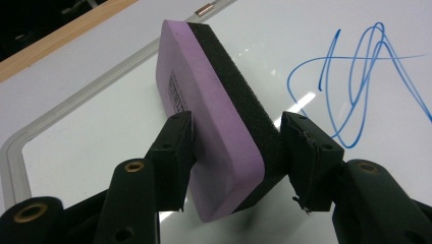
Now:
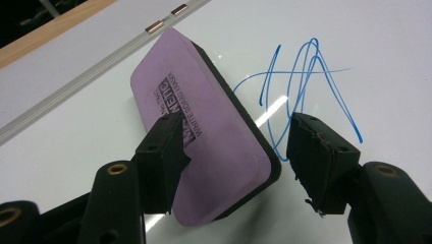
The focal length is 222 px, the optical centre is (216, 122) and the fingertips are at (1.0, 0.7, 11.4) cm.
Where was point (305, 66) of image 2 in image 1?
[369, 52]
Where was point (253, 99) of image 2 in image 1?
[310, 84]
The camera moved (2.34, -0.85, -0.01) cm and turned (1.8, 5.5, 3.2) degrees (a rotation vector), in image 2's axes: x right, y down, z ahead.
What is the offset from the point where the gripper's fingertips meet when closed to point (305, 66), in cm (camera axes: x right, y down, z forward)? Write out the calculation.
Match in image 1: (369, 52)
Lens distortion: small
With the camera's turn undone = (369, 52) rotated by (-1.8, -5.5, -3.2) degrees = (335, 56)
Shift in x = 335 - 305 = 30 px
Pixels from centre = 335 - 216 = 119 px
Depth = (focal length * move right - pixels from centre * move ahead) / shift = (222 * 2.34 - 119 * (-0.01)) / 30 = (519.48 - (-1.19)) / 30 = 520.67 / 30 = 17.4 cm
Right of the camera = (x - centre x) * depth / focal length = (305 - 216) * 17.4 / 222 = 7.0 cm
Down from the camera = (y - centre y) * depth / focal length = (66 - 122) * 17.4 / 222 = -4.4 cm
From the fingertips = (right, down, depth) - fingertips = (7.0, -4.4, 17.4) - (1.0, 0.7, 11.4) = (6.0, -5.1, 6.0) cm
Between the fingers? no
